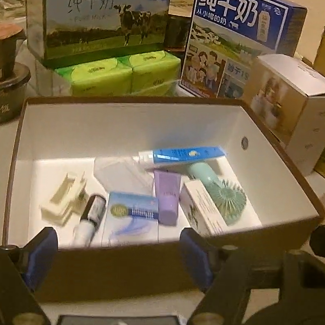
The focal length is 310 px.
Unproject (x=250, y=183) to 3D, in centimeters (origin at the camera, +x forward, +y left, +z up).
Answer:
(47.3, -14.1, -3.4)

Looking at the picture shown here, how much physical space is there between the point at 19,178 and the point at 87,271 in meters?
0.139

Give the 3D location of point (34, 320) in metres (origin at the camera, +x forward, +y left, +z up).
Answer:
(0.057, 0.027, -0.035)

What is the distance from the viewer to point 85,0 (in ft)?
1.516

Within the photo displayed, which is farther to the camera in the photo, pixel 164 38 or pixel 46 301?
pixel 164 38

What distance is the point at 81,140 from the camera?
1.480 feet

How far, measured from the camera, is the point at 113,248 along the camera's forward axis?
9.34 inches

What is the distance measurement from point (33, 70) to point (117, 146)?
0.829ft

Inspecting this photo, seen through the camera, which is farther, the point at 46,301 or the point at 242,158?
the point at 242,158

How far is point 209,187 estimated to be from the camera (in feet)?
1.443

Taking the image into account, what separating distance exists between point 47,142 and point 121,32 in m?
0.267

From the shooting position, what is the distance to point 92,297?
29.8 cm

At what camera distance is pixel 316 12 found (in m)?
0.896

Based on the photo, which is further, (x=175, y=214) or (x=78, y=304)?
(x=175, y=214)

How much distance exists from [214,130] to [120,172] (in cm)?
17.0

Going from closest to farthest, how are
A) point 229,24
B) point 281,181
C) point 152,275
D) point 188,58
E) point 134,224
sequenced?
1. point 152,275
2. point 134,224
3. point 281,181
4. point 229,24
5. point 188,58

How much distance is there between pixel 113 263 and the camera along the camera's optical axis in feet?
0.834

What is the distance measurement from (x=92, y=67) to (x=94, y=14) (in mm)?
99

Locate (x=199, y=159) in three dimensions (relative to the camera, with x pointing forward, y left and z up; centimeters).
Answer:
(47.9, -5.8, 0.5)

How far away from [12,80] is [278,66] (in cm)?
45.7

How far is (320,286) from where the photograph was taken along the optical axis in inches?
3.13

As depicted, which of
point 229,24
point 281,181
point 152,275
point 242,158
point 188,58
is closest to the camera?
point 152,275

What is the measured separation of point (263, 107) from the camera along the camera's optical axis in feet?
1.583
